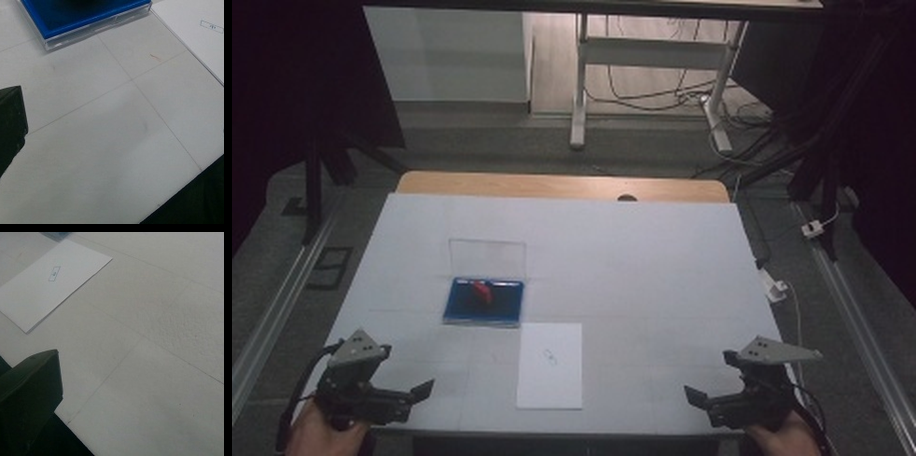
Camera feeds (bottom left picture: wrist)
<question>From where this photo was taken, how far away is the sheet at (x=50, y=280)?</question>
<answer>The sheet at (x=50, y=280) has a depth from the camera of 0.291 metres.</answer>
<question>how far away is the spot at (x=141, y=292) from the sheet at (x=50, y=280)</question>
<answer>The actual distance between the sheet at (x=50, y=280) and the spot at (x=141, y=292) is close to 0.130 metres.</answer>
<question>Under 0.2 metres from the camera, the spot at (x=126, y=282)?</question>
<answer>no</answer>
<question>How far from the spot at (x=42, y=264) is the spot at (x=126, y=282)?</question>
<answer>The spot at (x=126, y=282) and the spot at (x=42, y=264) are 0.142 metres apart.</answer>
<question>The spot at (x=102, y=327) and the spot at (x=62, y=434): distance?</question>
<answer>The distance from the spot at (x=102, y=327) to the spot at (x=62, y=434) is 0.110 metres.</answer>
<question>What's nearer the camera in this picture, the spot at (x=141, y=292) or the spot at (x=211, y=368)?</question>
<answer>Comparing how far the spot at (x=141, y=292) and the spot at (x=211, y=368) are from the camera, the nearer is the spot at (x=211, y=368).</answer>
